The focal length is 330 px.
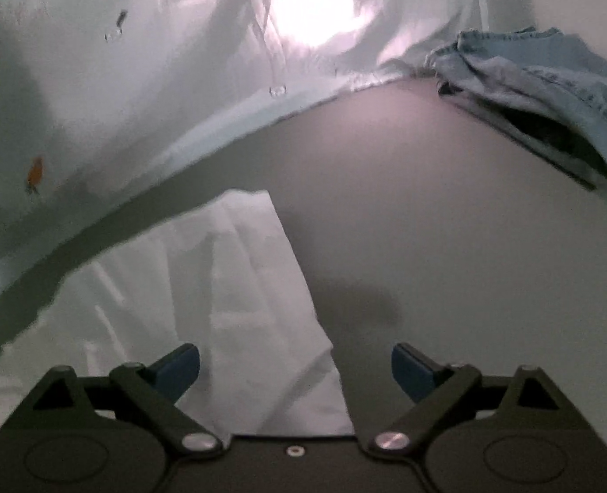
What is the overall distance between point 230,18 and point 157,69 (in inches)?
5.18

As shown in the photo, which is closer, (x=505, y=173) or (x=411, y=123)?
(x=505, y=173)

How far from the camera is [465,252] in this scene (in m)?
0.23

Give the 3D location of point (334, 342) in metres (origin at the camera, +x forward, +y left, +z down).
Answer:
(0.216, -0.021, 0.065)

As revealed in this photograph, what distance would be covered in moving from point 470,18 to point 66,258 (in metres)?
0.83

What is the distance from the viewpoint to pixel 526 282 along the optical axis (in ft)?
0.64

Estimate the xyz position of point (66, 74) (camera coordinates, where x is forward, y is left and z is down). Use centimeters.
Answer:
(34.8, 35.5, -26.9)

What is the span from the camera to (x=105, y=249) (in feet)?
1.35

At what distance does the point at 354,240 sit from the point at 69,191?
0.49 metres

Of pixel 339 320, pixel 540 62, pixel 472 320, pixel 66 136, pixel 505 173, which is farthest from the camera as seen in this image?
pixel 66 136

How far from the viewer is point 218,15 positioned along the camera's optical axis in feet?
1.26

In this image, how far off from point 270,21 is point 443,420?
532mm

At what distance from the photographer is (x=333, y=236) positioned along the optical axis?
0.943 feet

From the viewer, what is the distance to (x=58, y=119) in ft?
1.25

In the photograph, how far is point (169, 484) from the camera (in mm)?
40

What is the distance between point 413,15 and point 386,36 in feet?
0.22

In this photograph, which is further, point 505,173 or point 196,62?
point 196,62

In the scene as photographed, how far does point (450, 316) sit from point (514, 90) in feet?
0.87

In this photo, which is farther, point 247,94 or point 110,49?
point 247,94

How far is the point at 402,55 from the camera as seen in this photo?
0.49m

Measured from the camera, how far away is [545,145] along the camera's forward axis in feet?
0.89

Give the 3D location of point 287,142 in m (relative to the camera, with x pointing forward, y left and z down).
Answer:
(0.449, 0.022, -0.148)

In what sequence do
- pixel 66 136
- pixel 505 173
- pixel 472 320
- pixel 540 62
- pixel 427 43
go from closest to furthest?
pixel 472 320
pixel 505 173
pixel 540 62
pixel 66 136
pixel 427 43
